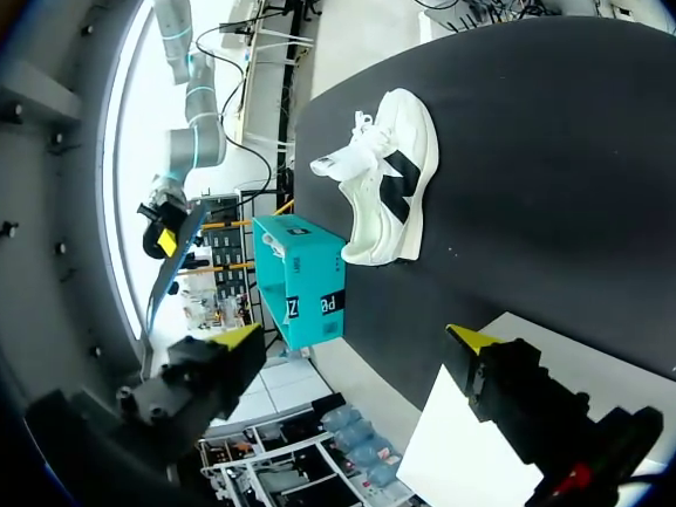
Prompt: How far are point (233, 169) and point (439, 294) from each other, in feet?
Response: 10.5

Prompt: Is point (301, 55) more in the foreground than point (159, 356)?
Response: Yep.

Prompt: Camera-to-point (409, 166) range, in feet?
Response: 1.1

